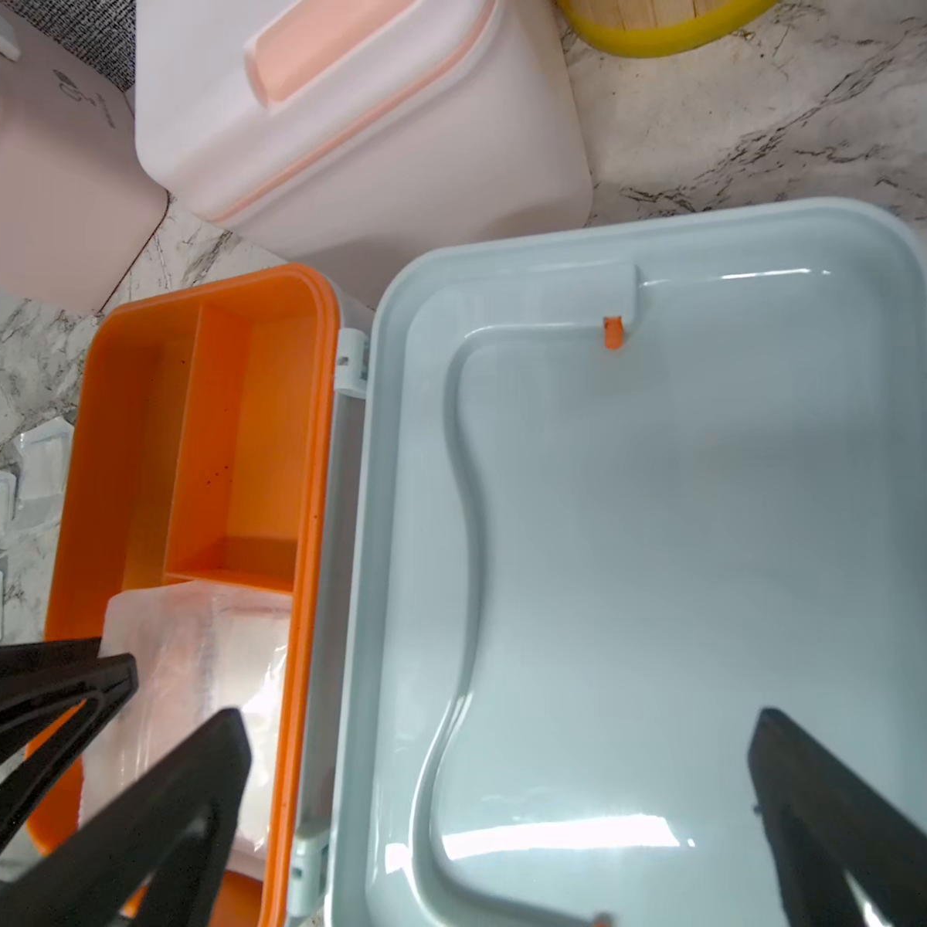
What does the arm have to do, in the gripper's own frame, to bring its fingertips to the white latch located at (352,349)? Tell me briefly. Go 51 millimeters left, 39 millimeters up and 106 millimeters forward.
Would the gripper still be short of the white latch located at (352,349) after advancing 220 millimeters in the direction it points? No.
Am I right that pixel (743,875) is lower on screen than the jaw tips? Yes.
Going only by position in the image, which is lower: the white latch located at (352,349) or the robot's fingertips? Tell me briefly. The robot's fingertips are lower in the image.
